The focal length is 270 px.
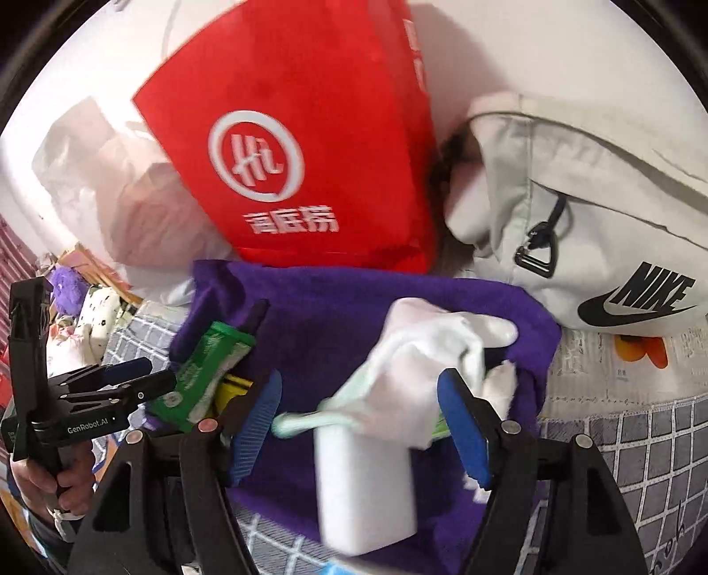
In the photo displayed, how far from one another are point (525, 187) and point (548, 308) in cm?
9.4

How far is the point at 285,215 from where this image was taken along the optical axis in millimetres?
218

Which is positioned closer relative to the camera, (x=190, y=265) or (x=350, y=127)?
(x=350, y=127)

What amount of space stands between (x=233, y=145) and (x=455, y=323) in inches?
7.91

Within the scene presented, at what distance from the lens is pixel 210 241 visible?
0.298 m

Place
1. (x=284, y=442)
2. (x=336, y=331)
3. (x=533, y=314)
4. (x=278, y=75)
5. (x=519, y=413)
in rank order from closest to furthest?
(x=278, y=75) → (x=519, y=413) → (x=533, y=314) → (x=284, y=442) → (x=336, y=331)

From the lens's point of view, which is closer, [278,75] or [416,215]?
[278,75]

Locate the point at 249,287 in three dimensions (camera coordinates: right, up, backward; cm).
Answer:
(-12.8, 1.6, -30.0)

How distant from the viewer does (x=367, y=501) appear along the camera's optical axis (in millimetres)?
114

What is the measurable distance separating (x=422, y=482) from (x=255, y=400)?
138 millimetres

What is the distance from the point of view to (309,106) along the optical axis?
132 mm

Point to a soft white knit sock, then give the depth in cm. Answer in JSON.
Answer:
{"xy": [425, 354], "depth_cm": 15.3}

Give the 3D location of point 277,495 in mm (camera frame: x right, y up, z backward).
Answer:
(-63, -150, -164)

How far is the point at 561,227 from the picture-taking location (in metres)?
0.142

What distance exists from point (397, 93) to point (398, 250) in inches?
4.86

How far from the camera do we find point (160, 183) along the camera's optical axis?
249 mm

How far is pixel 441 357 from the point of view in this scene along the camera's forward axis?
152 mm

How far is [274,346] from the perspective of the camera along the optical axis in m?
0.258
